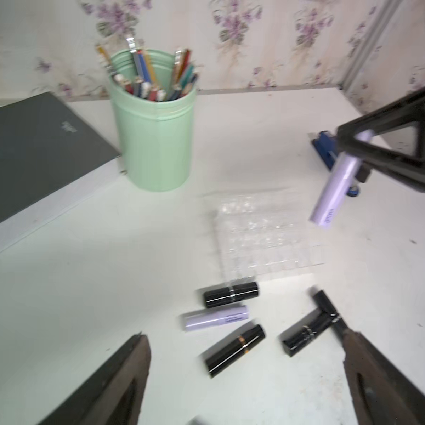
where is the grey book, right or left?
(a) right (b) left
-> (b)
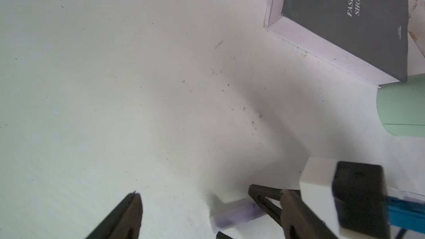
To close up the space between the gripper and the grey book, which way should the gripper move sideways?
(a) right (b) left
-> (a)
